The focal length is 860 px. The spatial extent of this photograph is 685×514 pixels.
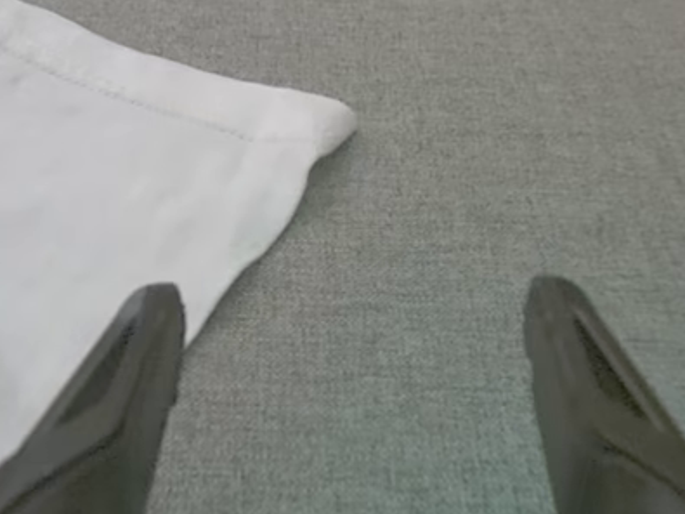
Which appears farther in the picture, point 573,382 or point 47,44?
point 47,44

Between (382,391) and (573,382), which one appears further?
(382,391)

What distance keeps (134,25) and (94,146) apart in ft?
0.169

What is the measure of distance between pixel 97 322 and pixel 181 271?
0.75 inches

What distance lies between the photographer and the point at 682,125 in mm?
209

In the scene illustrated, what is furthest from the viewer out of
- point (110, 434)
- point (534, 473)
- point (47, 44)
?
point (47, 44)

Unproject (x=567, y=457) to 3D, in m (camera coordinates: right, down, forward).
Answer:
(0.023, 0.020, 0.087)

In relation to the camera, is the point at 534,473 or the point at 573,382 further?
the point at 534,473

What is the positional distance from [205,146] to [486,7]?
3.81 inches

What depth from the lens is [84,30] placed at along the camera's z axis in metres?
0.225

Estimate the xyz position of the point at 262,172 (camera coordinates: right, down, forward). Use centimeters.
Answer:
(-1.8, -1.9, 19.1)

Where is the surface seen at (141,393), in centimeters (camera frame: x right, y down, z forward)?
(-2.1, 1.4, 9.0)

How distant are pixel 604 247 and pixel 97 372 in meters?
0.123

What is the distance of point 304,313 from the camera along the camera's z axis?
0.555 feet

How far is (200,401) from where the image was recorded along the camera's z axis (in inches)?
6.18

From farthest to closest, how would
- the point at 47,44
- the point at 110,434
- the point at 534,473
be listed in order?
the point at 47,44 → the point at 534,473 → the point at 110,434

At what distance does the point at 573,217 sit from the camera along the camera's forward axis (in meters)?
0.187

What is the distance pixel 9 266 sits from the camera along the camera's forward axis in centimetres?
17.3

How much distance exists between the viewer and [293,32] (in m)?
0.230

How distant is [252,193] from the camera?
18.7cm

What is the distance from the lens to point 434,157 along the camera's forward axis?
198mm

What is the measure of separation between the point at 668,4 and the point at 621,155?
0.242ft

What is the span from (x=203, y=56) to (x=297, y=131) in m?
0.041
